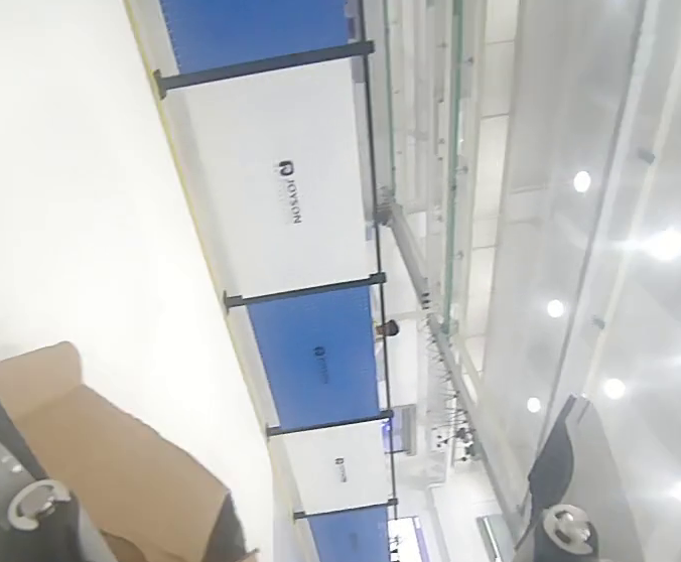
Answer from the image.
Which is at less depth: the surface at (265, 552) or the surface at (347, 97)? The surface at (265, 552)
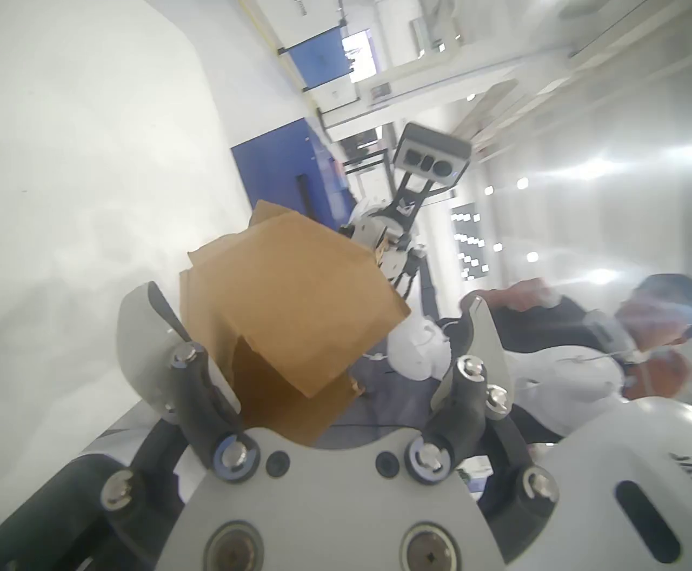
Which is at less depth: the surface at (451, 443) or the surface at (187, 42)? The surface at (451, 443)
